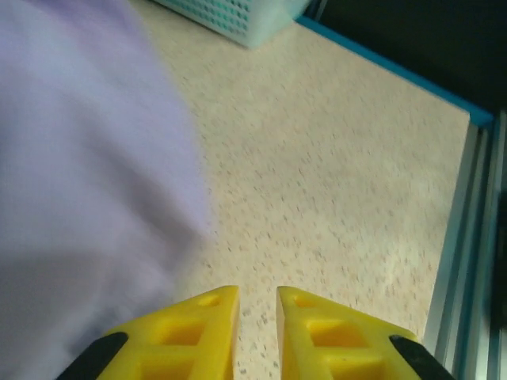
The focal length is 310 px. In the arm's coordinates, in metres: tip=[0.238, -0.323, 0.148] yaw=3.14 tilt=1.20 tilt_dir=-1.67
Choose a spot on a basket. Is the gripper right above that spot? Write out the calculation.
Basket: at (249, 21)
Spot straight below the gripper: (207, 378)
Gap right in the image ≈ 0.003 m
Gap up in the image ≈ 0.401 m
Image right, in the arm's axes = (cos(yaw), sin(yaw)) = (cos(3.14), sin(3.14)) = (-1.000, 0.002)
Image up, in the arm's axes = (-sin(yaw), cos(yaw)) = (-0.002, -1.000)
Move = gap right × image right + gap up × image up = 0.003 × (-1.000, 0.002) + 0.401 × (-0.002, -1.000) = (-0.004, -0.401) m
Target = tip + move = (0.238, -0.323) + (-0.004, -0.401) = (0.234, -0.724) m
Distance to move = √((-0.004)² + (-0.401)²) = 0.401 m
Lined up (within 0.02 m)? 0.401 ≥ 0.02, so no
